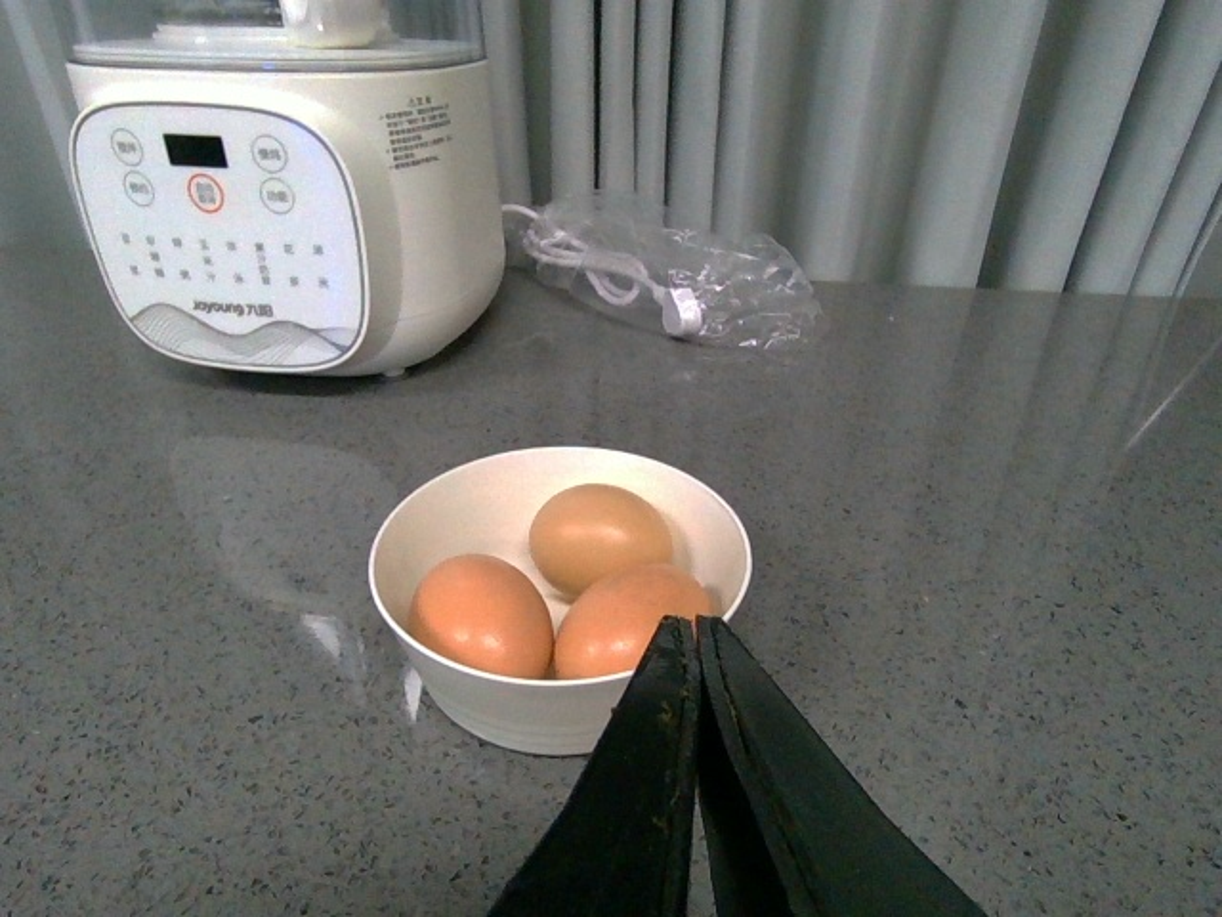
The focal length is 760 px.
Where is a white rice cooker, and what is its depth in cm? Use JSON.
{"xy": [287, 161], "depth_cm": 35.1}
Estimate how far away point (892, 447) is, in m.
0.395
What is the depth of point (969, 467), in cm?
38.2
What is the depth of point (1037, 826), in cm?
21.3
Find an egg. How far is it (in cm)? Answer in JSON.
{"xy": [478, 612], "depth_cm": 22.3}
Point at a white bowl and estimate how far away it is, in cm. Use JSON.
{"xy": [472, 511], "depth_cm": 28.0}
